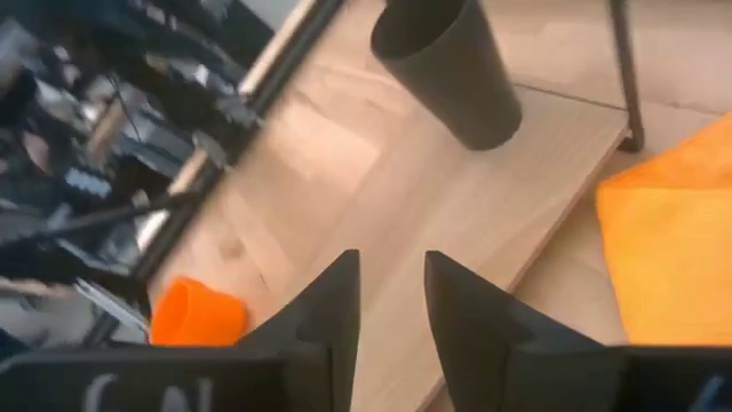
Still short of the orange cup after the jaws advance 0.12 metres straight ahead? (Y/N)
Y
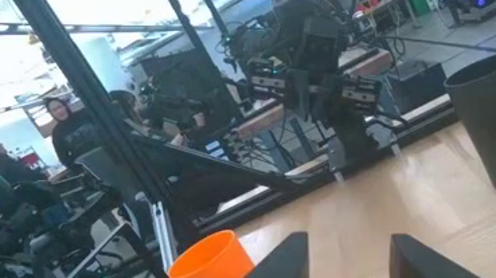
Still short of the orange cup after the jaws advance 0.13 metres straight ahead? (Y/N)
Y
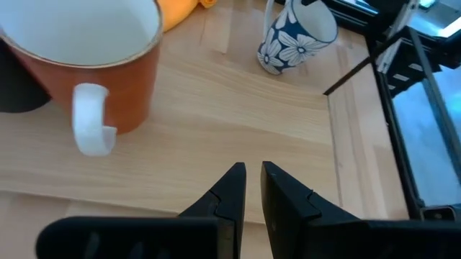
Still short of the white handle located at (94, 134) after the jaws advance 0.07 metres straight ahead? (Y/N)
N
